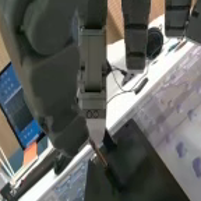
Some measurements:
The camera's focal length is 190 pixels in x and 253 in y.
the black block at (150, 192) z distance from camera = 4 in
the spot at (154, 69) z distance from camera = 28 in
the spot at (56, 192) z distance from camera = 11 in
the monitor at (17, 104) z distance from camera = 39 in
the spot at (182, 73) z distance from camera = 10 in
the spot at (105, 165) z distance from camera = 6 in
